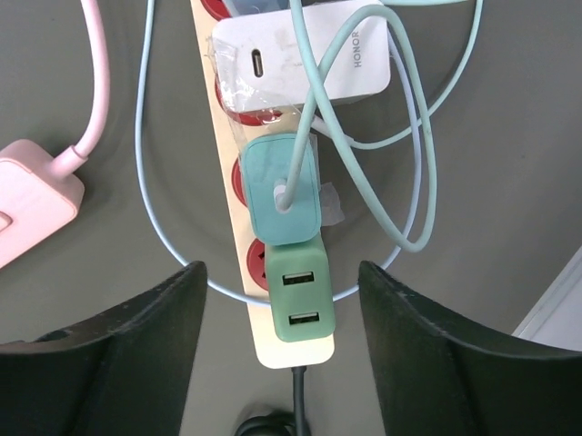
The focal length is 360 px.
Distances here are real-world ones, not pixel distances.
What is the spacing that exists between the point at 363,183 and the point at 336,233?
0.427 ft

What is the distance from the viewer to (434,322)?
0.084 m

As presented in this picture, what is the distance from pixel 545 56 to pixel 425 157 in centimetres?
8.2

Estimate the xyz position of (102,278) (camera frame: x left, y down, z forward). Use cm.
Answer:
(12.0, 3.7, 22.5)

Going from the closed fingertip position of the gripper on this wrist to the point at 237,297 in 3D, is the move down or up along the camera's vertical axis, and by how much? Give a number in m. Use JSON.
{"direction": "down", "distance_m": 0.022}

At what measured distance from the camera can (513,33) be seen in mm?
189

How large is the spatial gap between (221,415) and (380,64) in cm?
24.7

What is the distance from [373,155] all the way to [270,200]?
0.093 metres

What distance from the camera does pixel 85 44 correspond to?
19.0 cm

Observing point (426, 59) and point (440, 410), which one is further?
point (426, 59)

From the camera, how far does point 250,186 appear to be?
13.7 cm

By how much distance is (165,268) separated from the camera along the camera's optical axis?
223mm

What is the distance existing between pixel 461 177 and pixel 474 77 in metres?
0.055

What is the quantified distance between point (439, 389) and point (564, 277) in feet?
0.706

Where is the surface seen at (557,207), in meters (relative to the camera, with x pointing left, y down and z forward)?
(-0.162, -0.008, 0.214)

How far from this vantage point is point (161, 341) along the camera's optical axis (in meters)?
0.095

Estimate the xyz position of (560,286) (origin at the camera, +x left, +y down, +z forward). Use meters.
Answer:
(-0.176, 0.043, 0.229)

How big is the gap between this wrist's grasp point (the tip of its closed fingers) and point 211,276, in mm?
90

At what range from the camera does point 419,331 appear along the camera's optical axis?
0.080 meters

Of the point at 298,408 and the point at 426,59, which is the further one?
the point at 298,408

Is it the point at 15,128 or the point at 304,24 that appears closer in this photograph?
the point at 304,24

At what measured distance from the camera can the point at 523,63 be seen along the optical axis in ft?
0.633

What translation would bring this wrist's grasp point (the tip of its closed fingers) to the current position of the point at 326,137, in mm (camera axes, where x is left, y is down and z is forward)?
(-24, -68, 54)

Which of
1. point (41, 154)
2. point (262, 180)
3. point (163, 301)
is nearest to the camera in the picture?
point (163, 301)

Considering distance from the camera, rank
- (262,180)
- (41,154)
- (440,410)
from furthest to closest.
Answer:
(41,154) > (262,180) > (440,410)

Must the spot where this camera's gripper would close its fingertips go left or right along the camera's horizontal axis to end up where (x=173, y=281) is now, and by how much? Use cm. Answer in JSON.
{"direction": "left", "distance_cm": 3.5}

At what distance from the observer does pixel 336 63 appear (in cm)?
11.2
